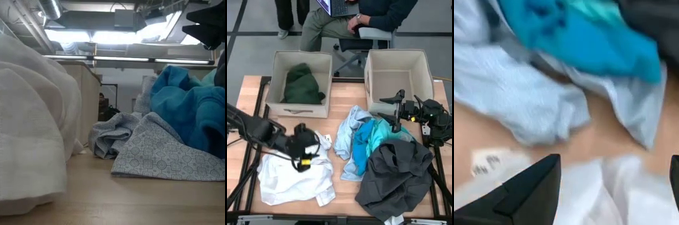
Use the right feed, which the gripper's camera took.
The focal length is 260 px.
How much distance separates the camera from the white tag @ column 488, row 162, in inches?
13.5 in

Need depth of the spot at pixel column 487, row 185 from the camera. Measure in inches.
13.1 in

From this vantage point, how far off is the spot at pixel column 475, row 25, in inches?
13.2 in

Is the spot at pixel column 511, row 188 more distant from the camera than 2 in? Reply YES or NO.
YES

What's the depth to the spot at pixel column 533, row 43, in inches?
12.8 in

